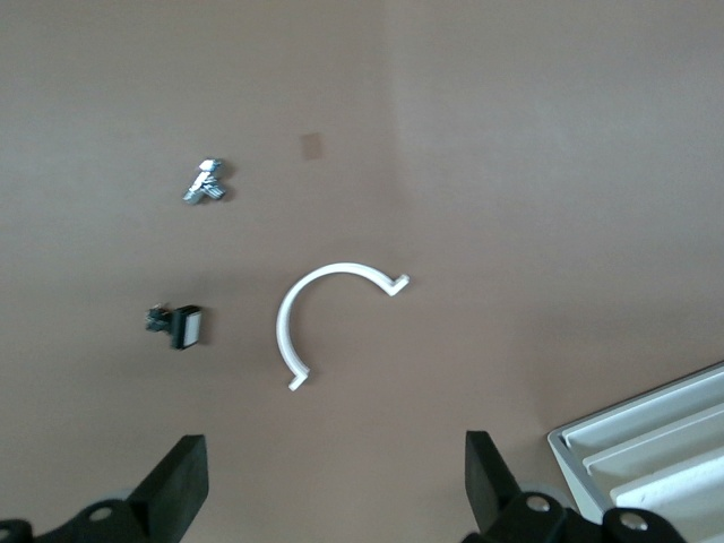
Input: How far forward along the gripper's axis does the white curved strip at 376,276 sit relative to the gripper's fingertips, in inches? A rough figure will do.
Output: 14 in
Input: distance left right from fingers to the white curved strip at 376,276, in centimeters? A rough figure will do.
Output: Right: 2 cm
